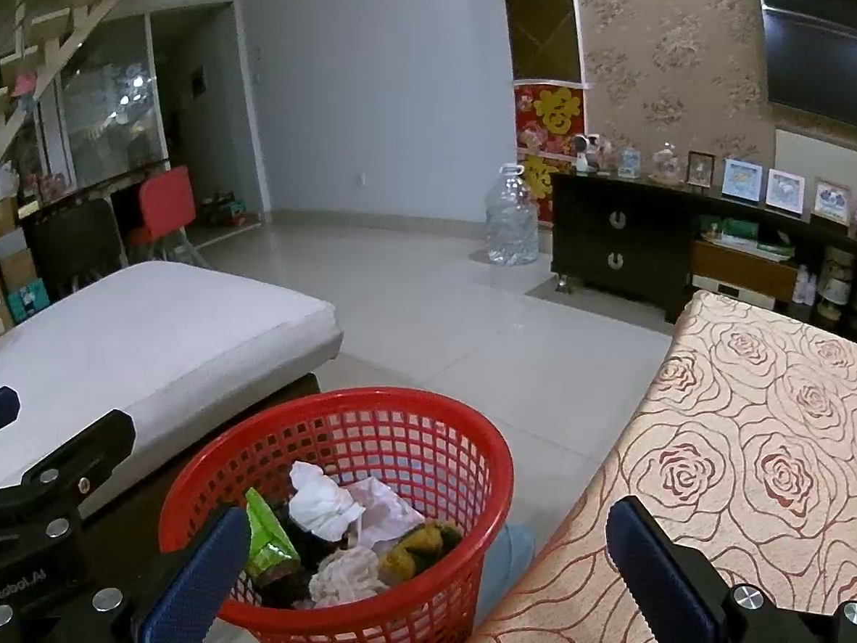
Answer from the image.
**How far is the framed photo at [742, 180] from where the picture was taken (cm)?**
approximately 100.2 cm

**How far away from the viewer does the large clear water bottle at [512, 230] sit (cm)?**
approximately 182.8 cm

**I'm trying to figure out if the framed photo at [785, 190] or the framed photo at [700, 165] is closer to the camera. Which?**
the framed photo at [785, 190]

